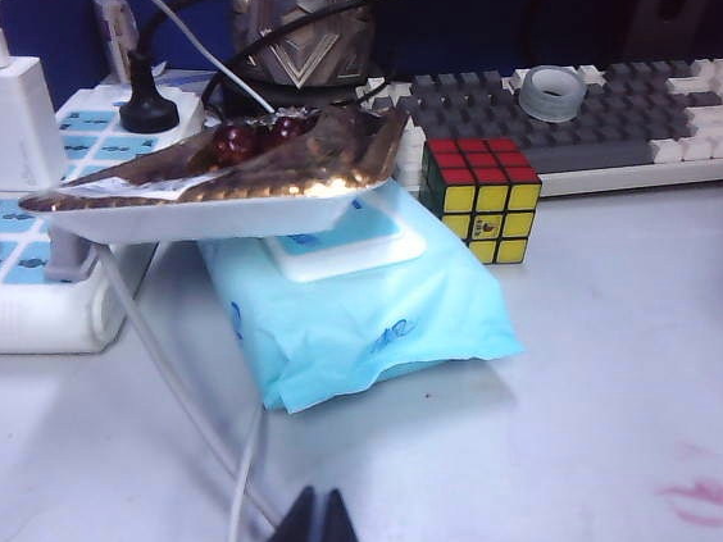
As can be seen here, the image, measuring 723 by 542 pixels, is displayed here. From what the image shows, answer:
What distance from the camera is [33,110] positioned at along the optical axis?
32.8cm

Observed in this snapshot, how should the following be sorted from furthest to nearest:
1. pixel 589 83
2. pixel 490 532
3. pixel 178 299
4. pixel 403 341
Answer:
pixel 589 83 > pixel 178 299 > pixel 403 341 > pixel 490 532

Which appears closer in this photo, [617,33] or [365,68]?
[365,68]

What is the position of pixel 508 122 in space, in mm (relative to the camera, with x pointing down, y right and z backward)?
(-109, 107, -421)

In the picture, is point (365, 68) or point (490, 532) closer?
point (490, 532)

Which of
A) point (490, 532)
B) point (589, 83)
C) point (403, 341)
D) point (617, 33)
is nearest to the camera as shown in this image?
point (490, 532)

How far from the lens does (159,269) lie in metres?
0.337

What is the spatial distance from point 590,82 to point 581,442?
300 mm

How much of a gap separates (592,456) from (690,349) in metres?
0.093

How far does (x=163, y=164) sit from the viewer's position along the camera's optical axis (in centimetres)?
28.2

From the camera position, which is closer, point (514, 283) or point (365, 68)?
point (514, 283)

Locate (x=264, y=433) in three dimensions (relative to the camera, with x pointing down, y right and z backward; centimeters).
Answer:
(7.0, -4.1, -25.2)

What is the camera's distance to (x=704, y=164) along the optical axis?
404 mm

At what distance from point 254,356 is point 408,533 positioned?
92 mm

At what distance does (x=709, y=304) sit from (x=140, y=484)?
30.0 cm

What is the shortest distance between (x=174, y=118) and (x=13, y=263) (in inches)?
6.74

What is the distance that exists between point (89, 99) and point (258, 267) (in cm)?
27.4

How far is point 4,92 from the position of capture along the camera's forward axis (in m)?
0.320

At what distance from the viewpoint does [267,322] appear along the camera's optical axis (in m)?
0.245

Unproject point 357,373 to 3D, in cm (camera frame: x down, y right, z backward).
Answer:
(4.3, -0.2, -24.5)

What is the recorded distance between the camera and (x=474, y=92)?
1.494 feet

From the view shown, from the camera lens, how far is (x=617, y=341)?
29.7 centimetres

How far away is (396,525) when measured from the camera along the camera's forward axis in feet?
0.723
